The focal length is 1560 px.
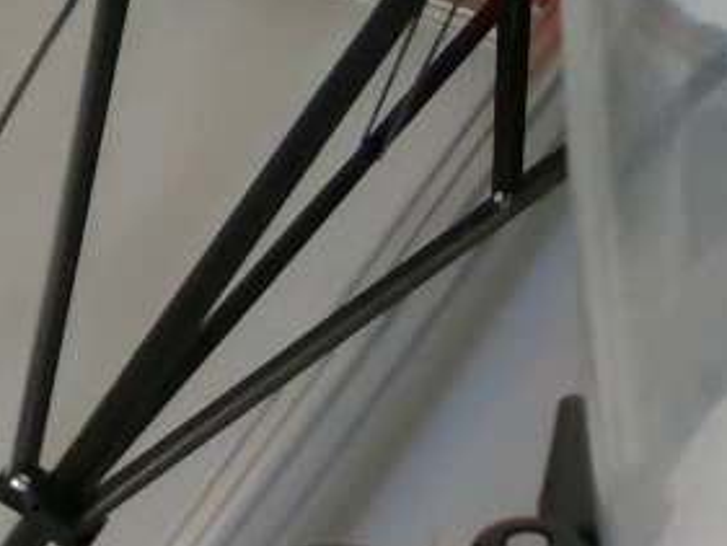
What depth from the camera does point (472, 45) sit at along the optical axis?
1.084 m

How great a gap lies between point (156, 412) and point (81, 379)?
730 millimetres

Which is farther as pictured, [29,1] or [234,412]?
[29,1]

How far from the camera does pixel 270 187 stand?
2.928 feet

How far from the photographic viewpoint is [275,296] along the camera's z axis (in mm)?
1273

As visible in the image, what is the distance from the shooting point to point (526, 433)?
3.389ft

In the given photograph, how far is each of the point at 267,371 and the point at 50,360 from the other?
12.8 centimetres

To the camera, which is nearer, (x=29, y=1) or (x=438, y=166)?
(x=438, y=166)

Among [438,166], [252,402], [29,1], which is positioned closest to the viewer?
[252,402]

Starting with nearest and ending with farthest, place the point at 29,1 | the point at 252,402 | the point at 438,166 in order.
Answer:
the point at 252,402 → the point at 438,166 → the point at 29,1

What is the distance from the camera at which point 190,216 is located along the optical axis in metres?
1.654

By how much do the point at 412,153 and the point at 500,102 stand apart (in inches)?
14.47

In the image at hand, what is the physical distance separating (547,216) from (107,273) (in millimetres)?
722

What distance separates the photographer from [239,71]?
5.686ft

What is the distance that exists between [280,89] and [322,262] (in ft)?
1.444

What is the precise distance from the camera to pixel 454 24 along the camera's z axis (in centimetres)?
116.5

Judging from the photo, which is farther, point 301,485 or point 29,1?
point 29,1

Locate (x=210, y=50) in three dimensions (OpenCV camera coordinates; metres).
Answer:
(-0.174, -0.255, 1.811)

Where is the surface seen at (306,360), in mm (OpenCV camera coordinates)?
(-30, 46, 839)

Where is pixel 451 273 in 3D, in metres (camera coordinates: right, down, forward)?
(0.064, 0.000, 1.146)

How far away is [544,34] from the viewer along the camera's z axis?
44.55 inches

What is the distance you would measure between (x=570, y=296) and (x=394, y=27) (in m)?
0.264

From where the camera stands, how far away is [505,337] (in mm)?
1097
